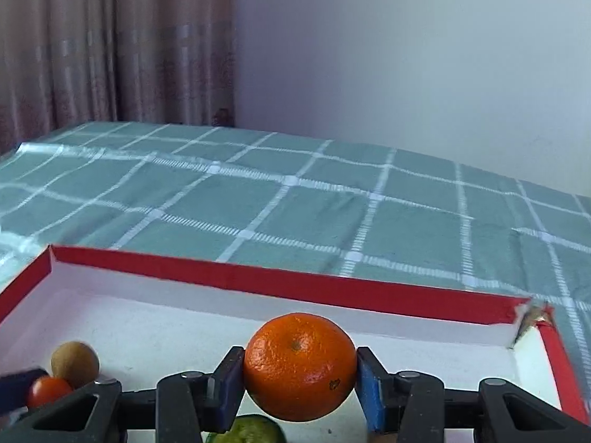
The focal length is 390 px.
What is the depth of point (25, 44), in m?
0.651
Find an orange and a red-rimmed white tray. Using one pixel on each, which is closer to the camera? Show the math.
Orange: at (299, 368), depth ≈ 12.3 cm
Red-rimmed white tray: at (153, 315), depth ≈ 23.2 cm
Comparison: 12.3 < 23.2
Answer: orange
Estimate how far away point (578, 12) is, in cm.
59.6
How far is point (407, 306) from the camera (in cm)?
22.0
